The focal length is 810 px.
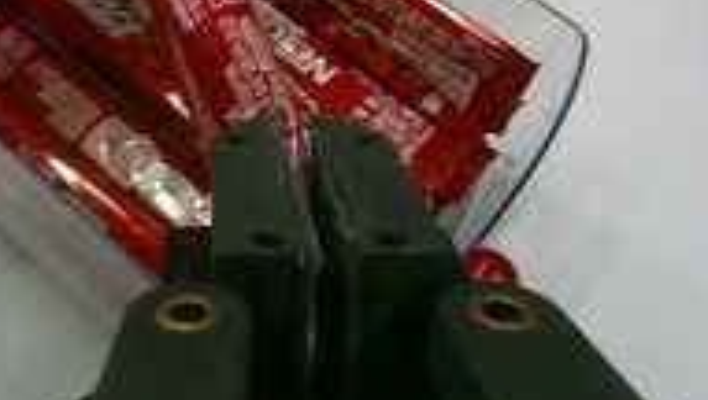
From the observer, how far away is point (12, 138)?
0.529 ft

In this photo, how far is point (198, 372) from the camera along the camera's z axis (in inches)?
2.48

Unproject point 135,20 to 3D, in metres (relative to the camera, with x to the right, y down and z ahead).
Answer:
(-0.052, -0.043, 0.184)

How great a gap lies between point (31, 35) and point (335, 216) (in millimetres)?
131

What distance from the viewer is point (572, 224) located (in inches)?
9.78

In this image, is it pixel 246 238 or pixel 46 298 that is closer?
pixel 246 238

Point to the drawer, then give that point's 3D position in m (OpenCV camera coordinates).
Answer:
(543, 31), at (0.046, -0.042, 0.204)

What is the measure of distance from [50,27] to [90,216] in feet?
0.178

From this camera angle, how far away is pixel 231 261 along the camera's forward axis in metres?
0.076

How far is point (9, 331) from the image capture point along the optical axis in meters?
0.210

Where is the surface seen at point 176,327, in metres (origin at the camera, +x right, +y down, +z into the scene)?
(-0.015, 0.011, 0.068)

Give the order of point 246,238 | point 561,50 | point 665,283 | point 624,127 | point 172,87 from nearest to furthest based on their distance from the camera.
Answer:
point 246,238
point 172,87
point 561,50
point 665,283
point 624,127

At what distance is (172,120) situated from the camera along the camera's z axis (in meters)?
0.172

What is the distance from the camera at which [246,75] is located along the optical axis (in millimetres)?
123

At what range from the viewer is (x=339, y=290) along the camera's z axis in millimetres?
83

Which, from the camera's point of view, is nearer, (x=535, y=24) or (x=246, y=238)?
(x=246, y=238)

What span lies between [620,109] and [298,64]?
121mm

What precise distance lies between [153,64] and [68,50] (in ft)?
0.085
